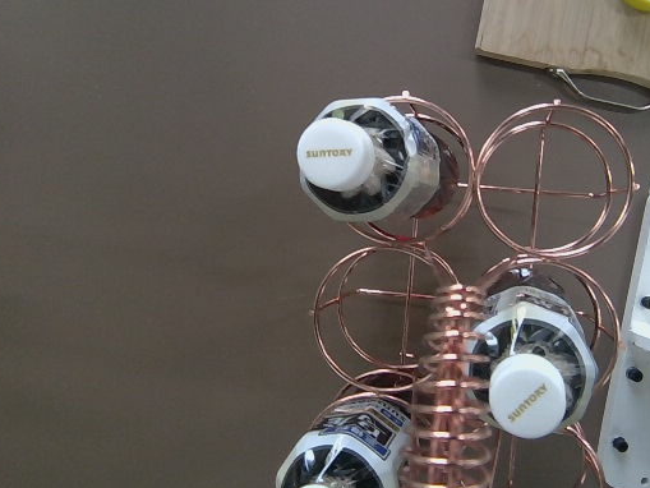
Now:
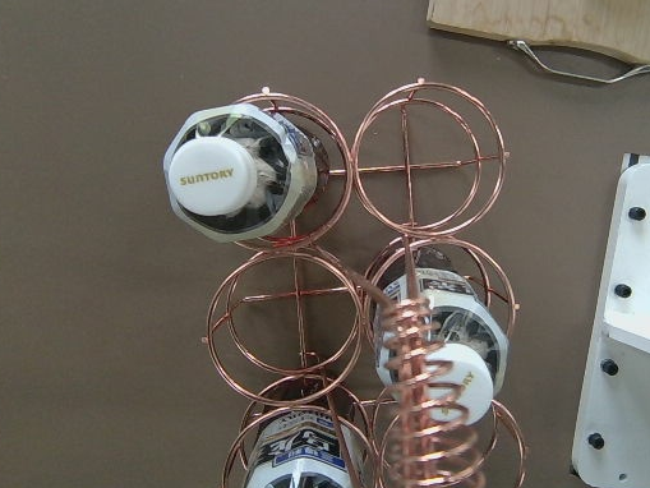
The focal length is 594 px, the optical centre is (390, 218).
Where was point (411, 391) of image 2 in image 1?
moved
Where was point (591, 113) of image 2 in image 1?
[623, 137]
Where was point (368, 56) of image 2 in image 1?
[420, 78]
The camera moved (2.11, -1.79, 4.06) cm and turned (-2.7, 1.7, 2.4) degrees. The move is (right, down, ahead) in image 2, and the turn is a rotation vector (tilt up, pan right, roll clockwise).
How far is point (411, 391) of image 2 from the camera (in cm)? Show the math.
Same point in image 1: it moved, so can't triangulate
Estimated depth ≈ 23.2 cm
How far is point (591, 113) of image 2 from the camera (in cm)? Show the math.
Same point in image 1: (623, 137)
Lens distortion: small
Without the rotation = (623, 137) rotated by (2.7, -1.7, -2.4) degrees = (600, 100)
Parallax in y = 100 - 113 = -13 px
Pixels from centre = 100 - 218 = -118 px
Depth = (focal length * move down - pixels from centre * move ahead) / parallax = (594 * (-1.79) - (-118) * 4.06) / (-13) = (-1063.26 - (-479.08)) / (-13) = -584.18 / (-13) = 44.9 cm
